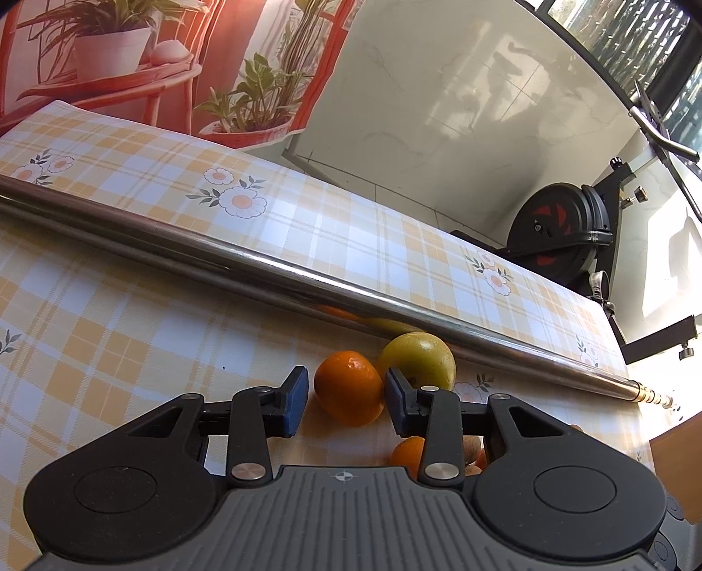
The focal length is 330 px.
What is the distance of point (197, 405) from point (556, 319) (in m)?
0.401

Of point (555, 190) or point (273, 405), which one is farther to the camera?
point (555, 190)

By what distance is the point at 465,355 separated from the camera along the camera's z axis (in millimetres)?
223

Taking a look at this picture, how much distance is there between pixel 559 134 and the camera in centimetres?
104.9

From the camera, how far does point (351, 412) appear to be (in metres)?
0.146

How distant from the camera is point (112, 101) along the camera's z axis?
373 mm

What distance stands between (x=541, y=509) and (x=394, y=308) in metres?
0.161

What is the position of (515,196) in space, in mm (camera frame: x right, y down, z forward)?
(781, -462, 1311)

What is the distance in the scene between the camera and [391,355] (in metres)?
0.171

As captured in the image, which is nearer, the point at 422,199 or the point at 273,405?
the point at 273,405

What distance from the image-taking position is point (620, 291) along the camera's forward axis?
0.922 meters

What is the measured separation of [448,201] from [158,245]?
1391 mm

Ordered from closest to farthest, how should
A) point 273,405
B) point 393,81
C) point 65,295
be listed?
point 273,405 → point 65,295 → point 393,81

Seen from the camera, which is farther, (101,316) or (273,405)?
(101,316)

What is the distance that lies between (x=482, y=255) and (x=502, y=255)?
1021 millimetres

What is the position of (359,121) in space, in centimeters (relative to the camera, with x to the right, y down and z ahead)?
(5.5, -65.3, 110.0)

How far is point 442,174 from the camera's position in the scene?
1.270 m

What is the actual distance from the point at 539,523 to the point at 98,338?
19.5cm

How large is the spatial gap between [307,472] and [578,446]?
0.210 ft

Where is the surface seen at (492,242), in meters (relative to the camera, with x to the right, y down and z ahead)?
(0.714, -0.265, 1.463)

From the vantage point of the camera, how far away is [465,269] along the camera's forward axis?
12.64 inches

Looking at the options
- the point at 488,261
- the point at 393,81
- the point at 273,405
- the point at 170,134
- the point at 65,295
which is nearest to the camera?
the point at 273,405

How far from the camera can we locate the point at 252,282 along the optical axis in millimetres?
183
